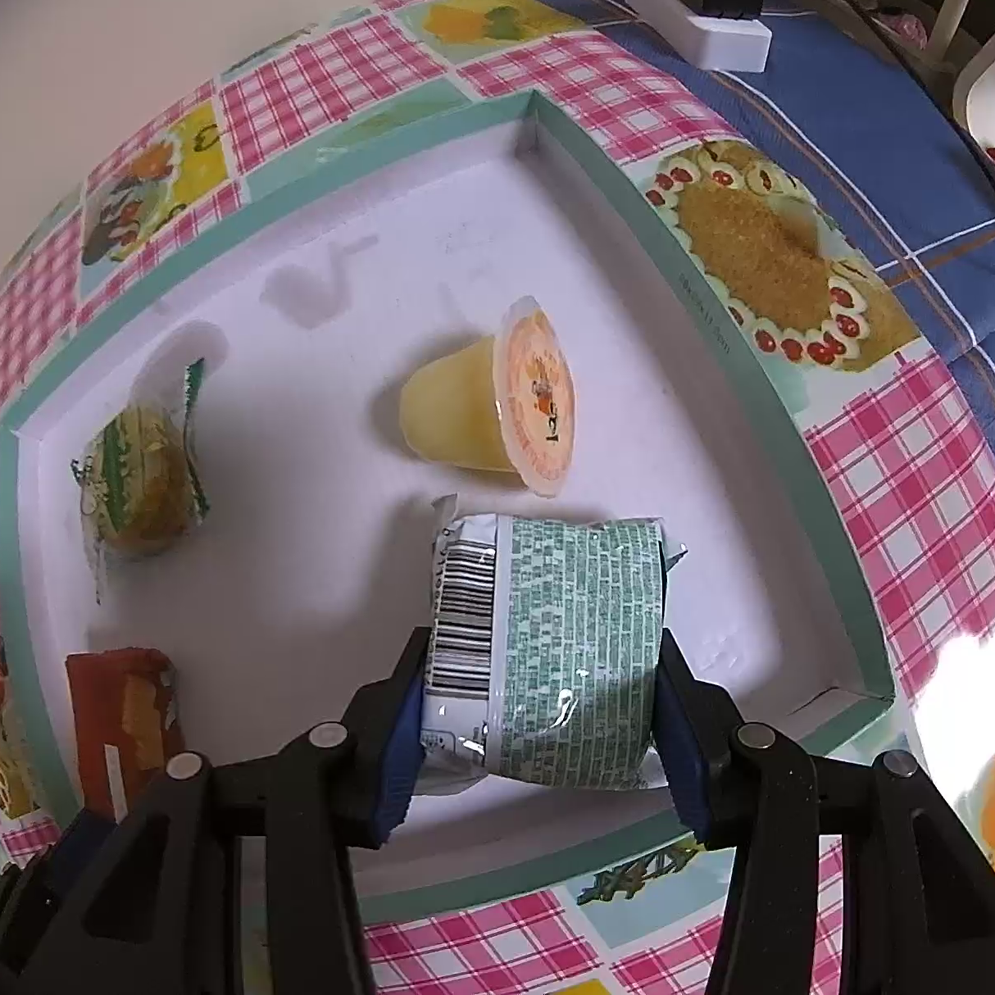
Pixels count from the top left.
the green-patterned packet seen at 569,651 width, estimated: 4.7 cm
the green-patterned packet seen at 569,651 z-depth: 9.9 cm
